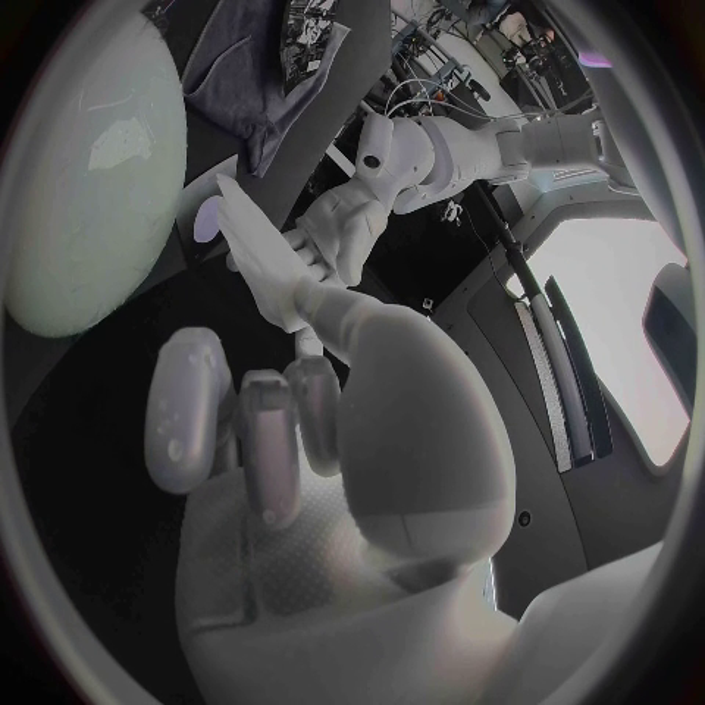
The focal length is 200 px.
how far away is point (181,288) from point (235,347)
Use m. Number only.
0.30
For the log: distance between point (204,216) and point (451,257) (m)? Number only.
2.82
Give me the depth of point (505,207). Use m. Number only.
1.97
